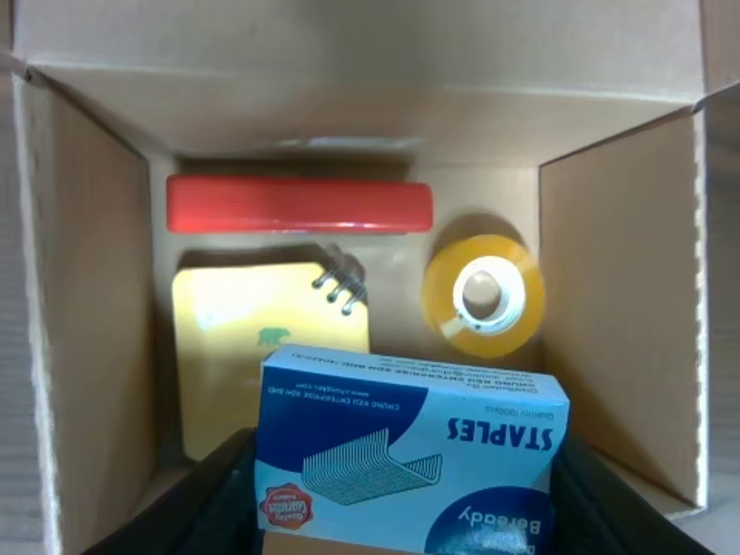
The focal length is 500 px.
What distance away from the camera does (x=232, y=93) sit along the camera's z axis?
13.8 cm

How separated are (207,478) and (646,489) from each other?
16.0 centimetres

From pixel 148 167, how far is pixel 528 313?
0.179m

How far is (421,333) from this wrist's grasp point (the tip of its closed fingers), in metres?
0.144

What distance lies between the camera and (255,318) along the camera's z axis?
21.3cm

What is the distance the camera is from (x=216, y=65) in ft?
0.414

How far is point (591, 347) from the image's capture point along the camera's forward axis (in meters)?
0.208

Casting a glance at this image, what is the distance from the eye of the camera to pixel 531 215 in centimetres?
24.7

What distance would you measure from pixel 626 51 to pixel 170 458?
228 mm

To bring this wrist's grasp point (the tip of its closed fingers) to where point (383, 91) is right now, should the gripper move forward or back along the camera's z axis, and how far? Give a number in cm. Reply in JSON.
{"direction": "forward", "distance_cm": 4.4}

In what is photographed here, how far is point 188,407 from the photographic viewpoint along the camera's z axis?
210mm

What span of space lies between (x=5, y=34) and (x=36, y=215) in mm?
41

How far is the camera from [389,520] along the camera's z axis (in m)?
0.085

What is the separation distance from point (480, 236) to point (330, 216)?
0.073 m

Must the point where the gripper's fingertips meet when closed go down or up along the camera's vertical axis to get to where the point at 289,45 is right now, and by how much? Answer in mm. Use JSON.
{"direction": "up", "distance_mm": 93}

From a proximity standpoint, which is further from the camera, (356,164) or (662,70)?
(356,164)

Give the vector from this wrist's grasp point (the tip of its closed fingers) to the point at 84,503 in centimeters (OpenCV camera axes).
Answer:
(-8.0, 2.6, 4.0)

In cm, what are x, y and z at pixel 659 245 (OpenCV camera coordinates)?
(10.1, -1.1, 16.8)

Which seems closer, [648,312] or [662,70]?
[662,70]

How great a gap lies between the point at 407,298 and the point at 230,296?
0.261 feet

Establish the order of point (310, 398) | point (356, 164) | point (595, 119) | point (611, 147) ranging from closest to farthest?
point (310, 398), point (595, 119), point (611, 147), point (356, 164)

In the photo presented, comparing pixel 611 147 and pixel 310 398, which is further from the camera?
pixel 611 147

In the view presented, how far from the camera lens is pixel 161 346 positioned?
0.217m

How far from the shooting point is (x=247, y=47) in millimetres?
127

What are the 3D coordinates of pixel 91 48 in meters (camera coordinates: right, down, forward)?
(-0.066, -0.054, 0.121)

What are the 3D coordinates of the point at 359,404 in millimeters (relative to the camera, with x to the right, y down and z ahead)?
(-2, 21, 83)

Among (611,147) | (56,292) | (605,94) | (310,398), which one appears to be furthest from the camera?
(611,147)
